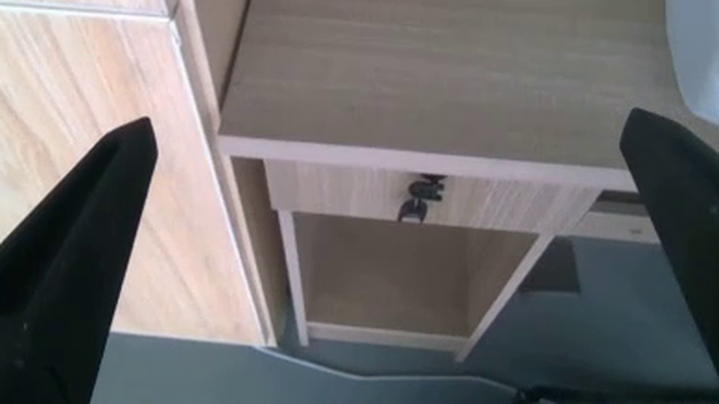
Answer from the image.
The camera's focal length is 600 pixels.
Estimate depth: the spot at pixel [515, 8]. (in cm)

approx. 53.1cm

distance from camera to the spot at pixel [688, 59]? (in cm)

approx. 48.1cm

At what distance from the camera does the spot at pixel [8, 209] appear? (in cm)

approx. 61.3cm

Camera-to-spot at pixel [474, 202] range? (in cm)

approx. 53.6cm

Could you check if the spot at pixel [673, 4] is closer to the camera than 20cm?

no

Give me the depth of the spot at pixel [340, 83]. (in cm)

approx. 48.0cm

What's the distance from my viewpoint to the spot at pixel [585, 24]? (in cm)

approx. 52.7cm

